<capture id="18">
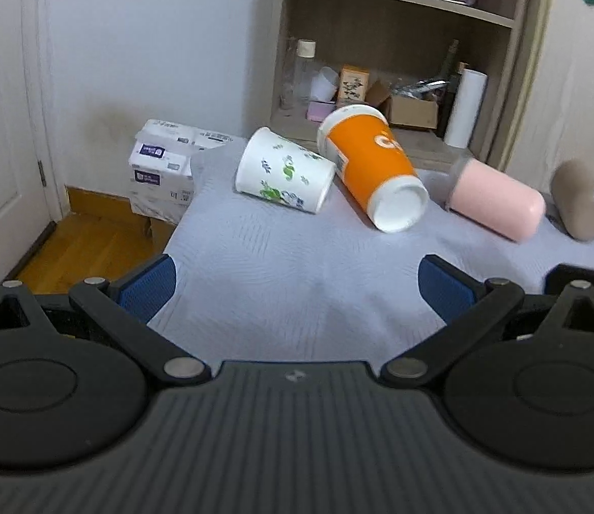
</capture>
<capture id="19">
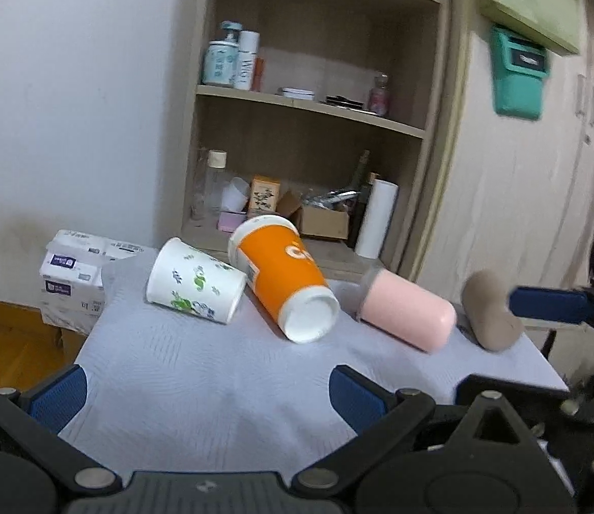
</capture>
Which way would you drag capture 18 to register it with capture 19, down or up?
down
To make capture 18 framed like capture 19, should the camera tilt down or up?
up
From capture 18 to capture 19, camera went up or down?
up
